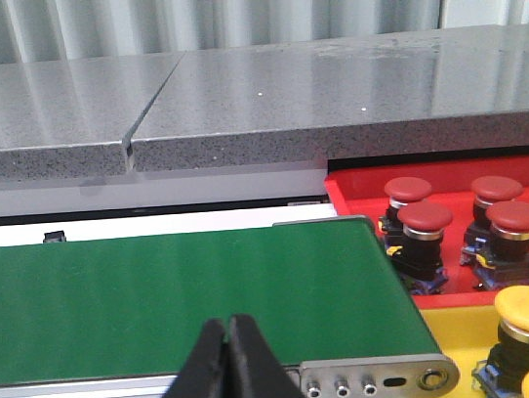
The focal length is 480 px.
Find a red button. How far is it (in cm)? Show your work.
Position in the image: (407, 190)
Edge pixels: (385, 190), (430, 190)
Span in pixels = 430 - 385 = 45 px
True span ≈ 3.6 cm
Distance = focal length * true span / span in pixels = 480 * 3.6 / 45 = 38.4 cm
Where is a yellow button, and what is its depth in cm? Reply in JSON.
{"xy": [517, 302], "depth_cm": 26.9}
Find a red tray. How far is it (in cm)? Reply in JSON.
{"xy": [355, 190], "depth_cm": 55.3}
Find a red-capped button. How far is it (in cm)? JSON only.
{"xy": [425, 215], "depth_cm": 36.0}
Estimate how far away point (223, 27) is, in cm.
106.7
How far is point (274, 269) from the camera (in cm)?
33.2
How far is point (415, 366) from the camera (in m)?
0.247
